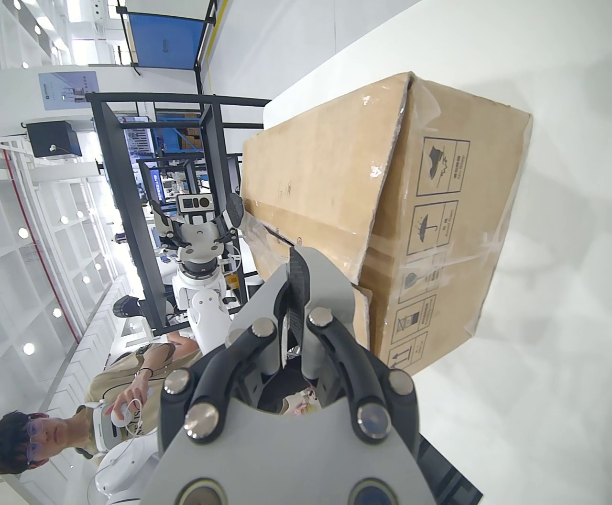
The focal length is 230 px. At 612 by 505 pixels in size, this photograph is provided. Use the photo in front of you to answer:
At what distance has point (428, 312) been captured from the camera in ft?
0.644

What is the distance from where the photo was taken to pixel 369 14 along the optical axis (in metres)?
0.869

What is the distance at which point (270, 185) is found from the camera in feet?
0.927

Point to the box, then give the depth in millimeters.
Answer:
(333, 181), 171 millimeters

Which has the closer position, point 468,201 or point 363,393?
point 363,393

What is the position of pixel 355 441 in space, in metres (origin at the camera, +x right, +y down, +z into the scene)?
(0.014, 0.047, 0.057)

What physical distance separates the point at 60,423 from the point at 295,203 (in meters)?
1.110

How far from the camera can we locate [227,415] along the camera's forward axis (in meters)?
0.062

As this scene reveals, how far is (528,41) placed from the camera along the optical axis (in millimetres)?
160

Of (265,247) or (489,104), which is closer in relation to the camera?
(489,104)

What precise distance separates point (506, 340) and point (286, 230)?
26.5 centimetres

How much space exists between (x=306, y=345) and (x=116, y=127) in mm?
1030

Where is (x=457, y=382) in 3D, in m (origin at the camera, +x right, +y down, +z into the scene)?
(0.210, 0.171, 0.298)

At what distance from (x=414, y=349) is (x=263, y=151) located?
0.279 m

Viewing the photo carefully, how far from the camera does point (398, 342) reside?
0.622 feet

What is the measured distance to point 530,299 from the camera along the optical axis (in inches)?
8.22

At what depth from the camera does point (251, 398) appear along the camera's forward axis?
8.0 centimetres
